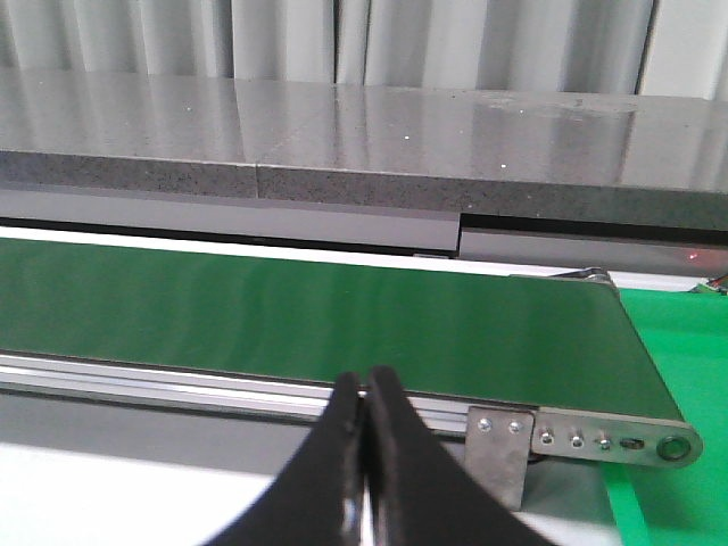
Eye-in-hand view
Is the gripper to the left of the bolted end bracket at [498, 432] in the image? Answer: Yes
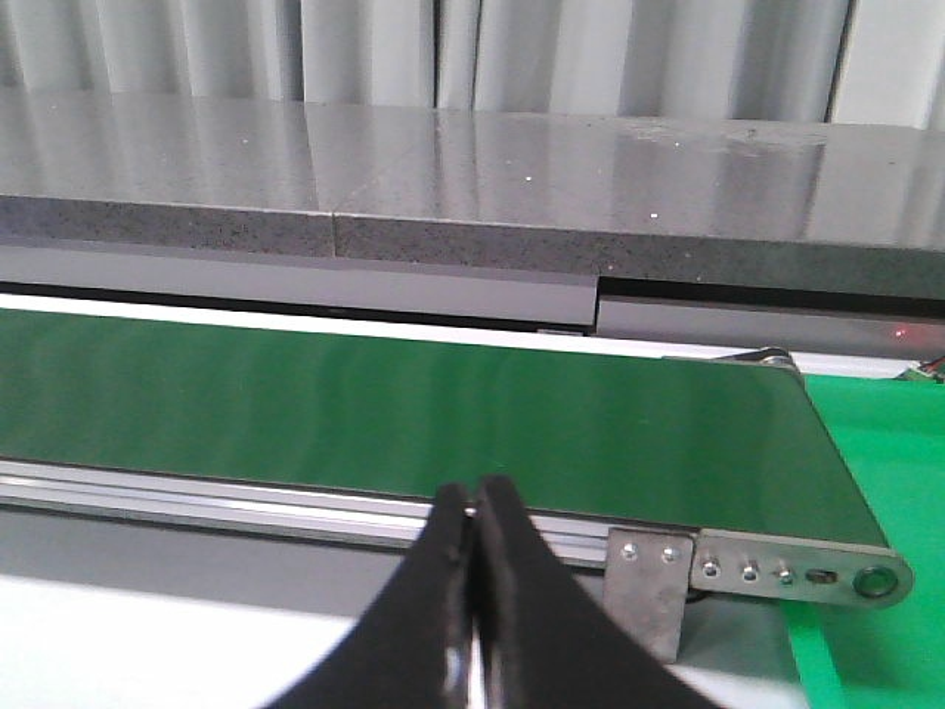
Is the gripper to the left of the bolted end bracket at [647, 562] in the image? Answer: Yes
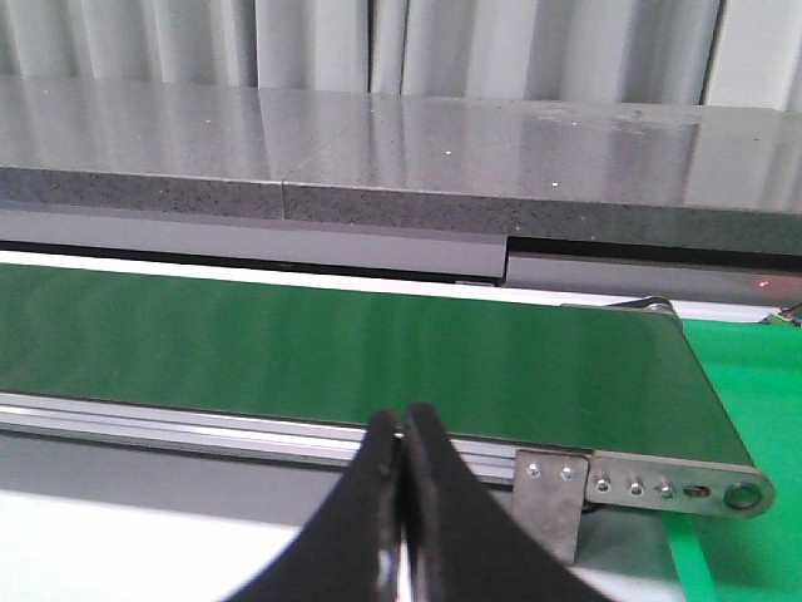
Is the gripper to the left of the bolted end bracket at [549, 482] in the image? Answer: Yes
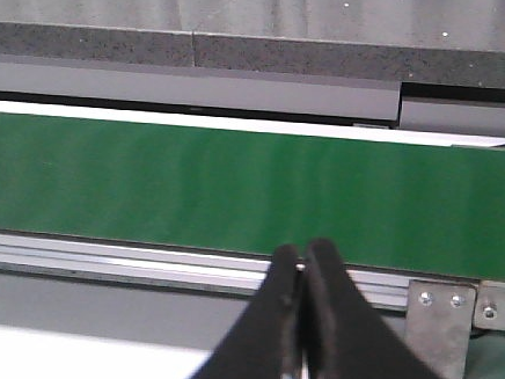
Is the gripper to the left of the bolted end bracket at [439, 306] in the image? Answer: Yes
